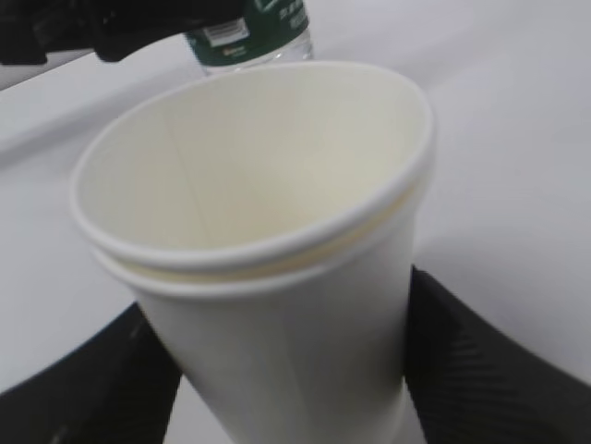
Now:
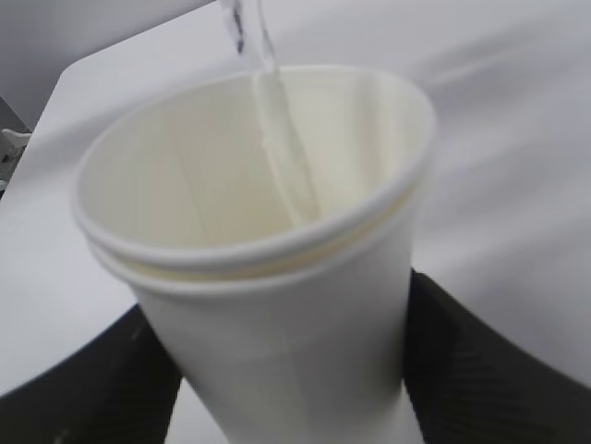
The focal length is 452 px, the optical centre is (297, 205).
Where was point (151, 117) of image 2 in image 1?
moved
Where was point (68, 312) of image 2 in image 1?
out of view
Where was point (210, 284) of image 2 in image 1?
moved
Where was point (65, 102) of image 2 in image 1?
out of view
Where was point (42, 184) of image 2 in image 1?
out of view
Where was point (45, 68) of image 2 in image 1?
out of view
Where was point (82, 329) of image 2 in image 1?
out of view
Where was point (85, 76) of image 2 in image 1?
out of view
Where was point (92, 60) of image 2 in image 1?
out of view
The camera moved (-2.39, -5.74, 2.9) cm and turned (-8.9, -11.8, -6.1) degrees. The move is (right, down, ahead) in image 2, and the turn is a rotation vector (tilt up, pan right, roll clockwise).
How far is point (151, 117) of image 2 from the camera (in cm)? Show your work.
In image 1: it moved, so can't triangulate
Depth by eye ≈ 10.9 cm
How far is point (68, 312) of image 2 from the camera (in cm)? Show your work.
In image 1: out of view, so can't triangulate
Depth by eye ≈ 26.7 cm
